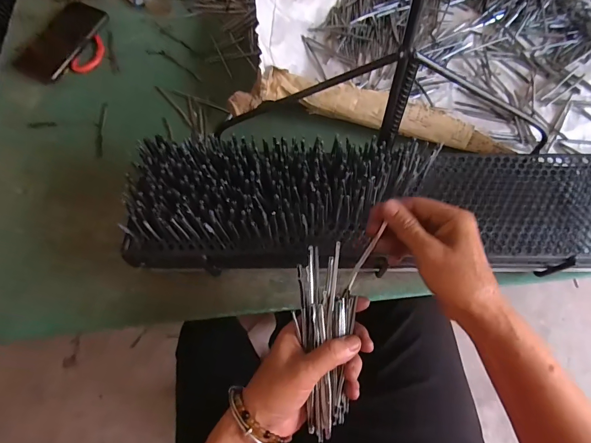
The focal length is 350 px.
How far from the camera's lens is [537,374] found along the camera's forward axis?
24.0 cm

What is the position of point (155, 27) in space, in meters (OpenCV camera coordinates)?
(-0.248, -0.353, 0.662)

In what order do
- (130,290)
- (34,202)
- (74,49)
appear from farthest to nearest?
(74,49), (34,202), (130,290)

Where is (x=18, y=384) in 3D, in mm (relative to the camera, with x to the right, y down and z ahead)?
(-754, 449, 1045)

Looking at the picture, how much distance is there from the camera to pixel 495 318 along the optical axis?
247 mm

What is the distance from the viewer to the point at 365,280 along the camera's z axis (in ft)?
1.50

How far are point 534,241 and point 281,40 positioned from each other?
1.648 feet

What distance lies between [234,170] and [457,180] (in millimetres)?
275

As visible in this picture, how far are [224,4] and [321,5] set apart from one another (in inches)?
7.29

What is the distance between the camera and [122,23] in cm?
66.0

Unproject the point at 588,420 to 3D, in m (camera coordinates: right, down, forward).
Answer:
(0.217, 0.147, 0.233)

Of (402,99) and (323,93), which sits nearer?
(402,99)

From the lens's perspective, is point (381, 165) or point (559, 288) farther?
point (559, 288)

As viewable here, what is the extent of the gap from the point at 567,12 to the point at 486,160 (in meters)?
0.43

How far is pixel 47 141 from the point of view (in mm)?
572

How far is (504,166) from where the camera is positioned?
421 mm

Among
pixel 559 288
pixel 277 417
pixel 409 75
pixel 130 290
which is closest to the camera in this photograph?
pixel 277 417

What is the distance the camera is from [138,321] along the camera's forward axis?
0.51 meters

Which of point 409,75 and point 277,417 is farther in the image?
point 409,75

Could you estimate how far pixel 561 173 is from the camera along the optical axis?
414mm

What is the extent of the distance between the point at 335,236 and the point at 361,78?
1.064 feet

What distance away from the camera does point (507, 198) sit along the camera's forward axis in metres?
0.40

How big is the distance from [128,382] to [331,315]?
2.986 ft
